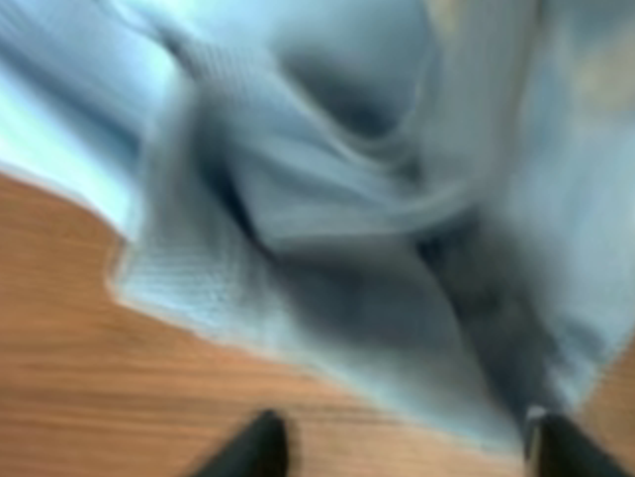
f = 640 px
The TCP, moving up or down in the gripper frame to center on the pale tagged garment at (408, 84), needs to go 3 cm up.
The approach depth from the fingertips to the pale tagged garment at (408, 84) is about 9 cm.
